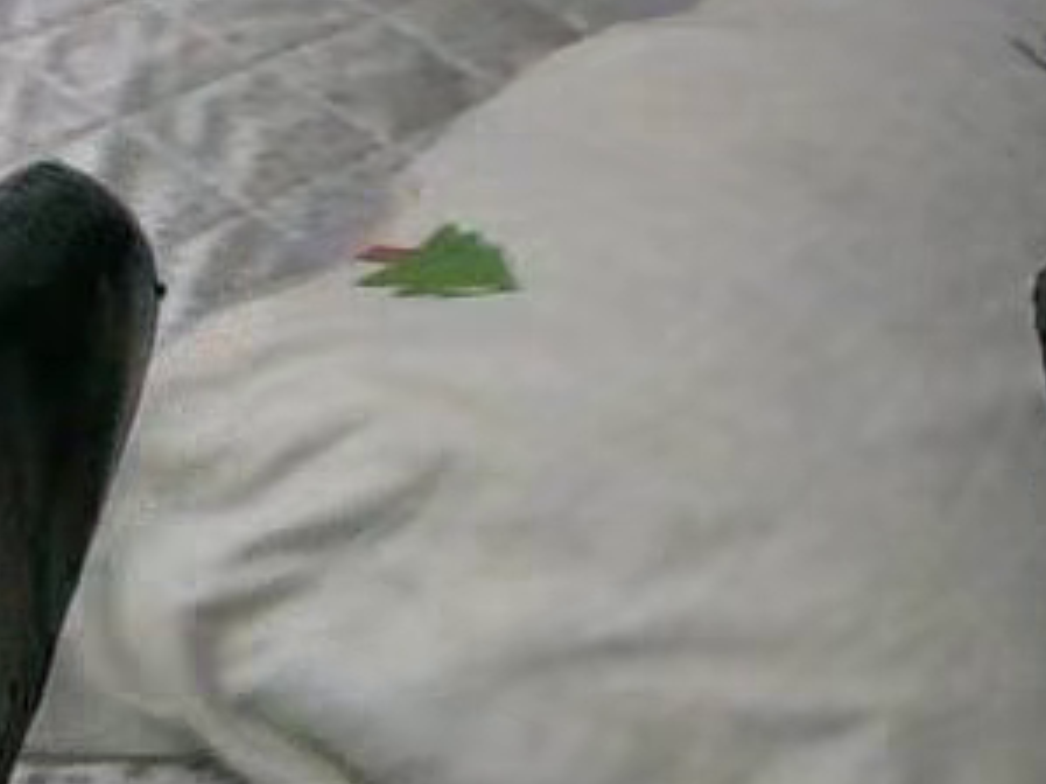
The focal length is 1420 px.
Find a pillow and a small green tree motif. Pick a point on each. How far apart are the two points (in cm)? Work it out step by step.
Pillow: at (666, 572), depth ≈ 37.0 cm
Small green tree motif: at (456, 267), depth ≈ 44.9 cm
Gap in the image plane ≈ 9.4 cm
Depth gap = 44.9 - 37.0 = 7.9 cm
Distance = sqrt(gap in the image plane^2 + depth gap^2) = sqrt(9.4^2 + 7.9^2) = 12.3 cm
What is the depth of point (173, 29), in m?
0.788
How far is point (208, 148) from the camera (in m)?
0.704
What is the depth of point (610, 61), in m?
0.542
